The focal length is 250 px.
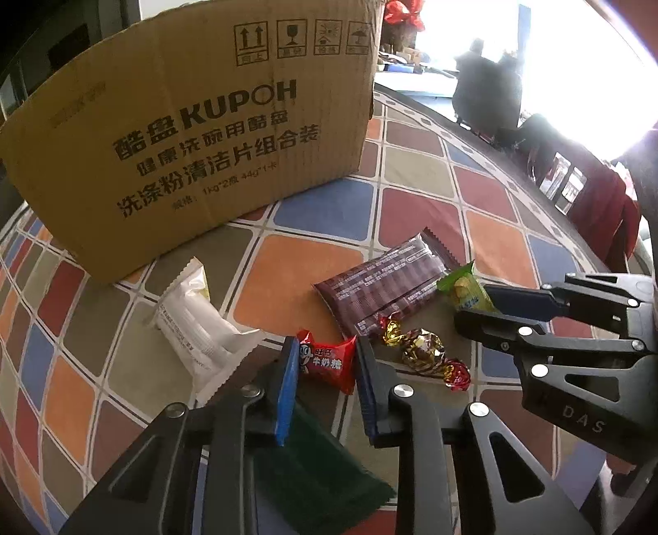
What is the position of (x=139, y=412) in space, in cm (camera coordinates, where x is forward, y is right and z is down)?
(10.3, -11.0, 7.8)

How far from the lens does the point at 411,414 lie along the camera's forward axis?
0.213 feet

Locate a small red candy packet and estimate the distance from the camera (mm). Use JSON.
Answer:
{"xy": [329, 362], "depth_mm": 111}

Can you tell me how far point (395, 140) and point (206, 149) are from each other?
8.29 inches

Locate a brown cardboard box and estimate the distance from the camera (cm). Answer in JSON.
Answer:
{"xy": [198, 139], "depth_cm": 10.6}

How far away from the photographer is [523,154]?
361 mm

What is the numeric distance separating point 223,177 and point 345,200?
3.67 inches

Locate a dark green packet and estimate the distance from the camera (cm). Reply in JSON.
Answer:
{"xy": [313, 465], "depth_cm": 9.2}

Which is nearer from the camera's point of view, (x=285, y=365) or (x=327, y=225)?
(x=285, y=365)

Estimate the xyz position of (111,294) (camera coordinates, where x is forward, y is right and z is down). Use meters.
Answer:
(0.139, -0.161, 0.011)

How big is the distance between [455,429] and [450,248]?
0.452ft

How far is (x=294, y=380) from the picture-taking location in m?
0.100

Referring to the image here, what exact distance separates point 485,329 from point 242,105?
0.170 metres

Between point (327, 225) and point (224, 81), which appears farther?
point (327, 225)

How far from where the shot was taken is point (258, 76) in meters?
0.094

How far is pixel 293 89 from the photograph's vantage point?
11.0 centimetres

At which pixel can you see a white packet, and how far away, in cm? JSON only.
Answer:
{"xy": [198, 325], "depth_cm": 10.2}

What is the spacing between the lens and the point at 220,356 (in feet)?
0.339

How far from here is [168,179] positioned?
113 millimetres

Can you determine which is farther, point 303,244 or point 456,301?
point 303,244

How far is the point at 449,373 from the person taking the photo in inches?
4.50
